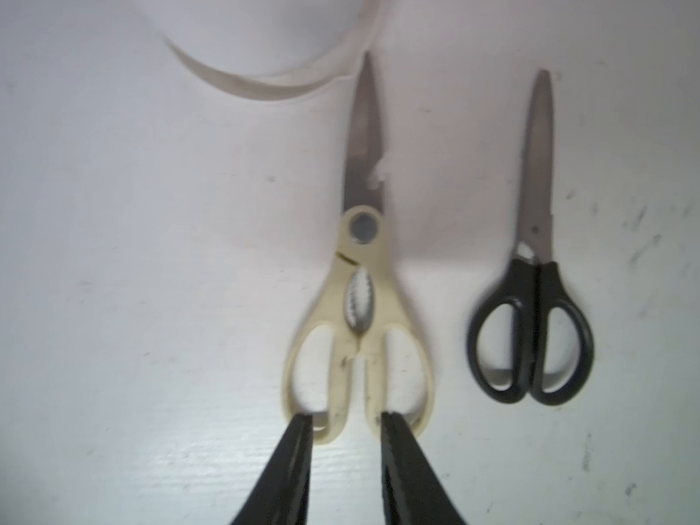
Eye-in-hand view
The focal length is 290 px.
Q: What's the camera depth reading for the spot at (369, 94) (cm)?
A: The spot at (369, 94) sits about 15.4 centimetres away.
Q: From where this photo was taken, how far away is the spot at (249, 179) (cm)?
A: About 15.7 centimetres from the camera.
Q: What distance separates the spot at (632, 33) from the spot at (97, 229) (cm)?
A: Around 30.6 centimetres.
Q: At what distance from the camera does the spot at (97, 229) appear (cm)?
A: 15.2 centimetres or so.
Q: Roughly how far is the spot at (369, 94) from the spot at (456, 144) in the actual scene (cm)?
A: They're about 5.3 centimetres apart.
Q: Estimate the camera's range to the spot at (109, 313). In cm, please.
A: 15.5 centimetres from the camera.
